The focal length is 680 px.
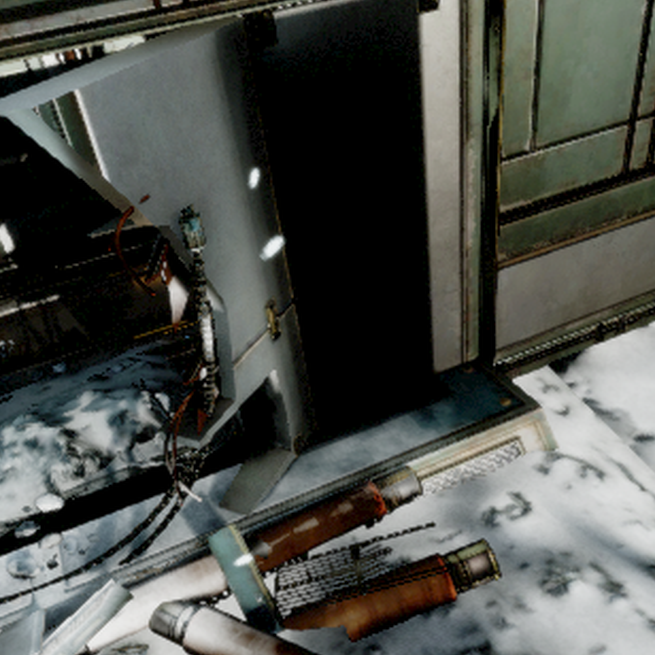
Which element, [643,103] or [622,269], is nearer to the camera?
[643,103]

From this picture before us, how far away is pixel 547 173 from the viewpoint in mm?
4843

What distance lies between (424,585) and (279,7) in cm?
322

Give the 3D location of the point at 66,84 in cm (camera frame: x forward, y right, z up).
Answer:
(288, -103, 93)

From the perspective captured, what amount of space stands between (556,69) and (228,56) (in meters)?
2.13

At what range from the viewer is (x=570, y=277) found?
5384mm

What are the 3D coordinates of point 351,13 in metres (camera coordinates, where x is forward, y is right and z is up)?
(4.01, 0.13, 1.66)

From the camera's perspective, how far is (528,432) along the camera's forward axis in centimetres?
490

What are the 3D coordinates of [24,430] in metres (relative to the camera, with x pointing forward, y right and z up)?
(5.05, -2.27, -0.80)

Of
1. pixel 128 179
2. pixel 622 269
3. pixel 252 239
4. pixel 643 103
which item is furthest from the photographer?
pixel 622 269

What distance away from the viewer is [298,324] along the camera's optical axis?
4599 mm

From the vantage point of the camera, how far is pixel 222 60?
357 cm

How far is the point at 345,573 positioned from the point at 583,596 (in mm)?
1359

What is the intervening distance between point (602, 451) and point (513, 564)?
1.45 m

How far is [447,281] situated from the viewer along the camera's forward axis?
5092 mm

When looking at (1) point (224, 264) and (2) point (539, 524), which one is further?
(2) point (539, 524)

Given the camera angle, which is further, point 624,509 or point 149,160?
point 624,509

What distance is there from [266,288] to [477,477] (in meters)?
2.01

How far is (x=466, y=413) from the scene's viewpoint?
5.01 meters

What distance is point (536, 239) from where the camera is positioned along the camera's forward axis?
5.07 metres

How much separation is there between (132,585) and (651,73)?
477 cm

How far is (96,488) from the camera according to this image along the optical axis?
4.82 meters

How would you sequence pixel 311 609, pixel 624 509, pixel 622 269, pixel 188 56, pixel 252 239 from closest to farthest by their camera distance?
pixel 188 56 < pixel 311 609 < pixel 252 239 < pixel 624 509 < pixel 622 269
